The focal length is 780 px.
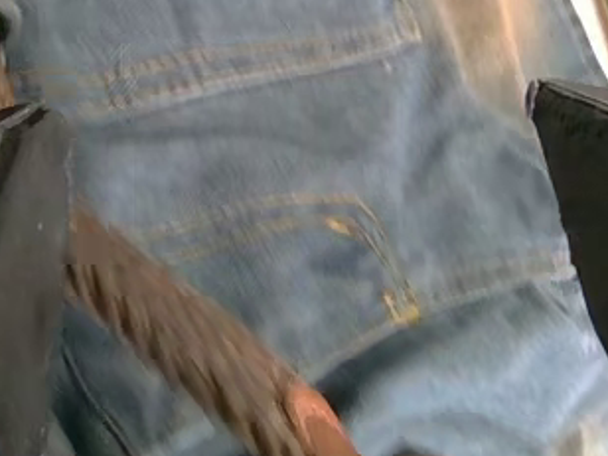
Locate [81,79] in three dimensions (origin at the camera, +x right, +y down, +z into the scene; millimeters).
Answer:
(-46, -31, 157)

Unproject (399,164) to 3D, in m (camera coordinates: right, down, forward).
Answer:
(0.030, -0.021, 0.253)

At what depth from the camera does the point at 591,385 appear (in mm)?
325

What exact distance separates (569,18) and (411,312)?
30.0 cm

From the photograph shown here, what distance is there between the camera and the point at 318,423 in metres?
0.10

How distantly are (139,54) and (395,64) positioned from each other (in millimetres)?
123

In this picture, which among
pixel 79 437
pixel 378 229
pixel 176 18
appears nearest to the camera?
pixel 79 437

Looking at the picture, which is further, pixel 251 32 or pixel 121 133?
pixel 251 32

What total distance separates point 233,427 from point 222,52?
4.64 inches

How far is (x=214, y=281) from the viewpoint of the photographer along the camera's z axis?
171 millimetres

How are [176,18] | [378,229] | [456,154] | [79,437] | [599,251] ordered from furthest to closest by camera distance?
[456,154], [378,229], [176,18], [79,437], [599,251]

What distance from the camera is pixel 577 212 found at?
3.96 inches

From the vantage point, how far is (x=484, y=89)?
32.2 cm

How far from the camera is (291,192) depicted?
0.661 feet

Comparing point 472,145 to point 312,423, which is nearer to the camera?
point 312,423

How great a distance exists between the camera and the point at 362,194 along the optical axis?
23.1 cm

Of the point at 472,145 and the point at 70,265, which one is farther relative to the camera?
the point at 472,145

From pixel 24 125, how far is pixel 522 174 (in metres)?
0.26

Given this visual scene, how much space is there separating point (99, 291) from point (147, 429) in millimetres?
45

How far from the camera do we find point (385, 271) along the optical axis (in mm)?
229

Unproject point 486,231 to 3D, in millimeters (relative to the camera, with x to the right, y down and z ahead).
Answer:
(63, 1, 280)

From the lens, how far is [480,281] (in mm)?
265

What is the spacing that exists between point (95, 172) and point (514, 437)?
0.589 feet
